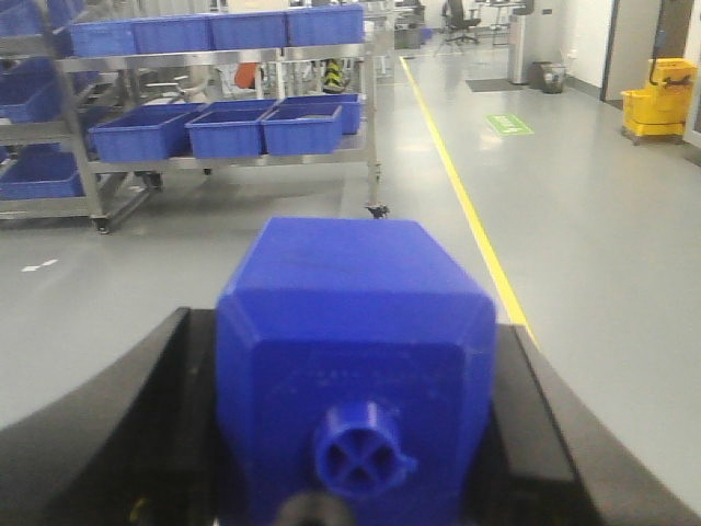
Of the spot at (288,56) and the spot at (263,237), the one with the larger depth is the spot at (288,56).
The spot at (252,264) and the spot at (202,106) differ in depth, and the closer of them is the spot at (252,264).
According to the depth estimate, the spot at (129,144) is 2.60 m from the camera.
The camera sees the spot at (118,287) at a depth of 2.30 m.
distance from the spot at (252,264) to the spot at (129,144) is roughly 2.73 m
